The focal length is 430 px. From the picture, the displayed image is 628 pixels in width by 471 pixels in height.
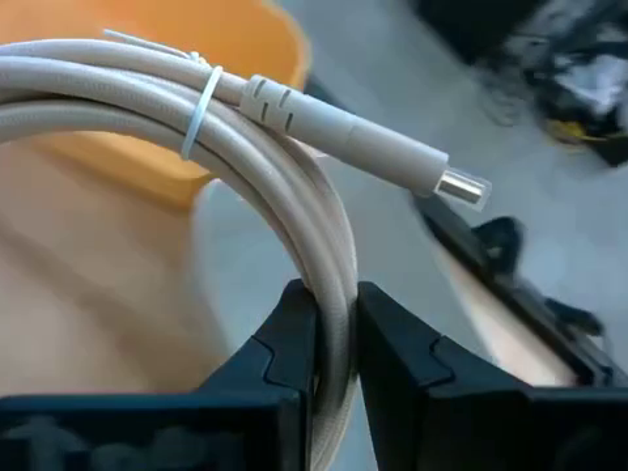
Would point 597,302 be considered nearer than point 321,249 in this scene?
No

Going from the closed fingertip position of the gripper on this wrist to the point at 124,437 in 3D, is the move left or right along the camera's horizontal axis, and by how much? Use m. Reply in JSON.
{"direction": "left", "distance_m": 0.023}

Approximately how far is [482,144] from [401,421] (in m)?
2.409

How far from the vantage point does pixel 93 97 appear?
86mm

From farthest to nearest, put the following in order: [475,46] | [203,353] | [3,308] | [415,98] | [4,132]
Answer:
[475,46]
[415,98]
[203,353]
[3,308]
[4,132]

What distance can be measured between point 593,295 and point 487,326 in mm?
2257

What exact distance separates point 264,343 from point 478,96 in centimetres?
266.2

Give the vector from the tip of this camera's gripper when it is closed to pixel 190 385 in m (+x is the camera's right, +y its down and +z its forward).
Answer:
(-0.078, 0.068, 0.133)

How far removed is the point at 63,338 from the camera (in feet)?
0.724

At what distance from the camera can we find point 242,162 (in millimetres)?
90

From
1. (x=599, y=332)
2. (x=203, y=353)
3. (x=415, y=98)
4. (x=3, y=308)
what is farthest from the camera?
(x=415, y=98)

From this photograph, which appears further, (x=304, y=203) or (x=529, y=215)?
(x=529, y=215)

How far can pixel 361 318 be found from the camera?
9.6 cm

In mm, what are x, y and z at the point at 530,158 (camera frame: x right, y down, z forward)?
(1229, -436, 2445)

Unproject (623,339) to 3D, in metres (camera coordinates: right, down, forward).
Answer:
(1.572, 0.528, 2.195)

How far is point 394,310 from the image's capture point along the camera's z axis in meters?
0.091

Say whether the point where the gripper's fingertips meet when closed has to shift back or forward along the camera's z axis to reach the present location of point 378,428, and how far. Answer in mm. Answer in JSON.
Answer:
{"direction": "back", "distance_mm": 21}

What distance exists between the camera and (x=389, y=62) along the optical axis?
213.9cm

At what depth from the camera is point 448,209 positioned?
1.325ft

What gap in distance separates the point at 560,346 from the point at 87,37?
1.578ft

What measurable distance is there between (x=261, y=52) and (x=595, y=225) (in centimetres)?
277.3

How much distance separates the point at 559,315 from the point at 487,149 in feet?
6.664

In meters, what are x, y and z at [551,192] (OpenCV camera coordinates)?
(1.330, -0.239, 2.415)

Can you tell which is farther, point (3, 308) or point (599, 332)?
point (599, 332)

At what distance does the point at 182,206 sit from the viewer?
0.904 ft

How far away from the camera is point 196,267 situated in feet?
0.893

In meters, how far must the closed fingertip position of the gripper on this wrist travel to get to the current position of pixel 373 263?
0.163
